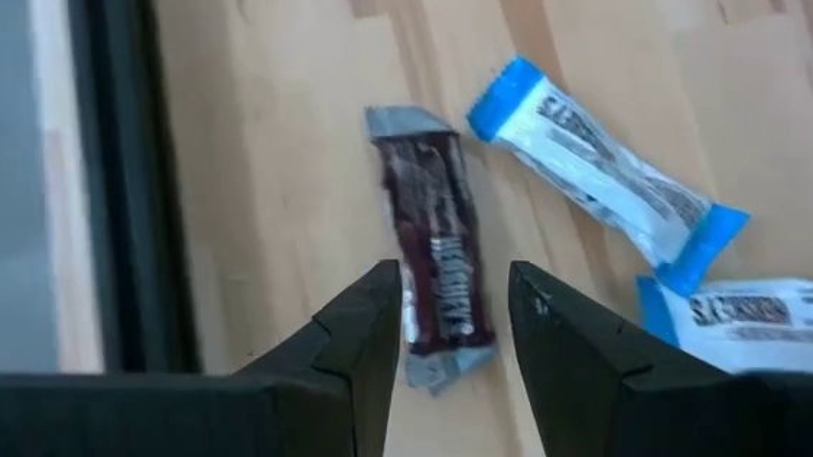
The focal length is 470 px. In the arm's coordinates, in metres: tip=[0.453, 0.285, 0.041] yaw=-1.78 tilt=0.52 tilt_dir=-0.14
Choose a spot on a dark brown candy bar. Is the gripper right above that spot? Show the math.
Dark brown candy bar: at (448, 329)
Spot straight below the gripper: (455, 285)
Offset right in the picture ~ -0.002 m
Offset up in the picture ~ -0.013 m
Picture right, in the arm's axes = (cos(yaw), sin(yaw)) = (cos(-1.78), sin(-1.78)) = (-0.208, -0.978)
Picture up, in the arm's axes = (-sin(yaw), cos(yaw)) = (0.978, -0.208)
Move = offset right * picture right + offset up * picture up = -0.002 * (-0.208, -0.978) + (-0.013) * (0.978, -0.208) = (-0.012, 0.005) m
New position = tip + move = (0.453, 0.285) + (-0.012, 0.005) = (0.441, 0.290) m
Distance to move = sqrt((-0.012)**2 + 0.005**2) = 0.013 m
Lined up (within 0.02 m)? 0.013 < 0.02, so yes
